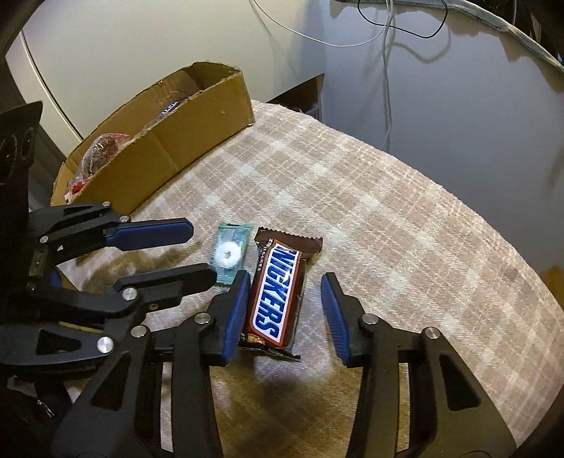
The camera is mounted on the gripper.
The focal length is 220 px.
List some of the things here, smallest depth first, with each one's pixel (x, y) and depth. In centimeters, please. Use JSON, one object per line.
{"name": "brown snickers bar", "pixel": [275, 296], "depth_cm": 11.1}
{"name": "teal wrapped mint candy", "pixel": [228, 254], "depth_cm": 14.0}
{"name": "brown cardboard box", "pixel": [218, 106], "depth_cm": 17.7}

